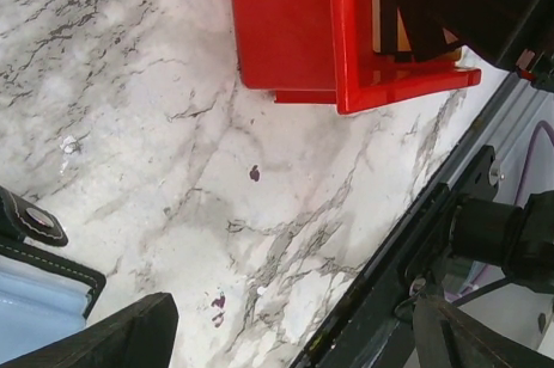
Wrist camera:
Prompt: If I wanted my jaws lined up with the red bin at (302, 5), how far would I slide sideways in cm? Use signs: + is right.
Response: 0.1

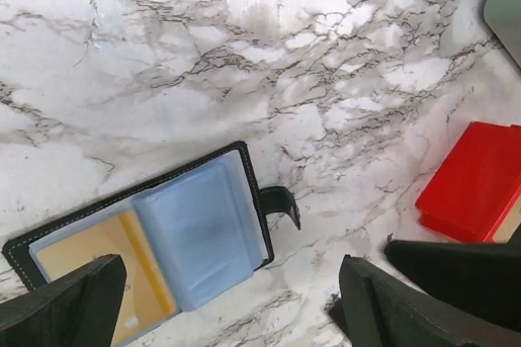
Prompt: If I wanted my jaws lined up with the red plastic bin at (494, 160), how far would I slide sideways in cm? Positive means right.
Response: 22.4

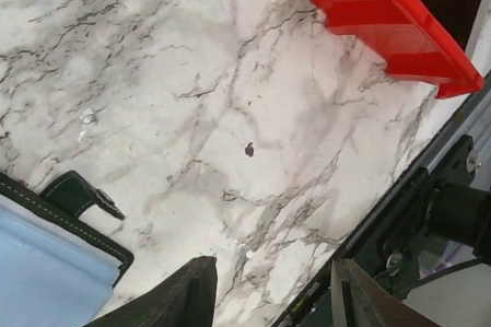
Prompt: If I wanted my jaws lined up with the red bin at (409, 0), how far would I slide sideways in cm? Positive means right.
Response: 7.1

